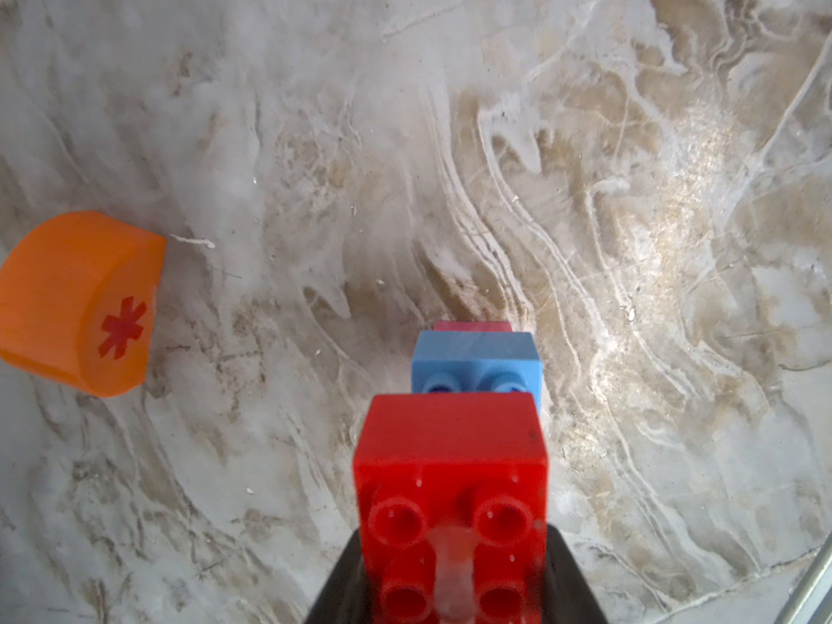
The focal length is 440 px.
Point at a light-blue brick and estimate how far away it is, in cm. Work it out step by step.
Location: (475, 360)
Opposite edges: (414, 352), (542, 368)
Apparent size = sqrt((542 - 414)^2 + (368 - 352)^2) = 129 px
Actual size: about 3.1 cm
Depth = focal length * actual size / apparent size = 440 * 3.1 / 129 = 10.6 cm
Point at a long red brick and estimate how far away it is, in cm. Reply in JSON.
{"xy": [448, 457], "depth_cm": 6.9}
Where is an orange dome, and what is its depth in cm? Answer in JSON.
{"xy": [73, 302], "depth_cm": 14.9}
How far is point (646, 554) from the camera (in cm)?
21.0
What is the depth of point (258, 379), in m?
0.192
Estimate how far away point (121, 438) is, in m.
0.201
